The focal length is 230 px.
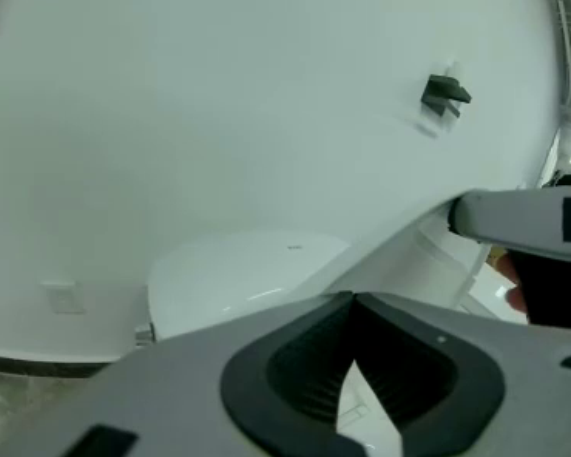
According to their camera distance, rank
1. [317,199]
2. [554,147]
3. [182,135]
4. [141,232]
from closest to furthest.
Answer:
[182,135] → [141,232] → [317,199] → [554,147]

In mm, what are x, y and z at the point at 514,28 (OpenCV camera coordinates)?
(1093, -980, 506)

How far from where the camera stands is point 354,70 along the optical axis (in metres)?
0.44

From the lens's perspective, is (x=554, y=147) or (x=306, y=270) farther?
(x=554, y=147)

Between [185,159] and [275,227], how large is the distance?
0.27 metres

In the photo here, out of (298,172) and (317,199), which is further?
(317,199)

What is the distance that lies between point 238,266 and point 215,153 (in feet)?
0.80

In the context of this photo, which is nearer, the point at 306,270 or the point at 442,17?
the point at 306,270

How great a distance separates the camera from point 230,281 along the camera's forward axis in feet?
0.94

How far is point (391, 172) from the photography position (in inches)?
26.66

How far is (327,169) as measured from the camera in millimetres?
570

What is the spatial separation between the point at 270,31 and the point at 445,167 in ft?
2.86

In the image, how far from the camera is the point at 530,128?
1.19 metres

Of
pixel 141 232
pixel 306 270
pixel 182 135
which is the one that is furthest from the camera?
pixel 141 232

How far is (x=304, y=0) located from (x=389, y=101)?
342mm

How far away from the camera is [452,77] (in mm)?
462

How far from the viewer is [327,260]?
359mm

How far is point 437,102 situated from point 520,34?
3.295 feet

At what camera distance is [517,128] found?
103.6 cm

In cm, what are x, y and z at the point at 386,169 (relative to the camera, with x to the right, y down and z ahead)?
(31.2, -18.2, 66.0)

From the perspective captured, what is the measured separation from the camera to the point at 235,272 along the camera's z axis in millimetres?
300

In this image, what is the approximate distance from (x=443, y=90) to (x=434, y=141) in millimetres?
213

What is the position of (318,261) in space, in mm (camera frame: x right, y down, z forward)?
(47, 50, 346)
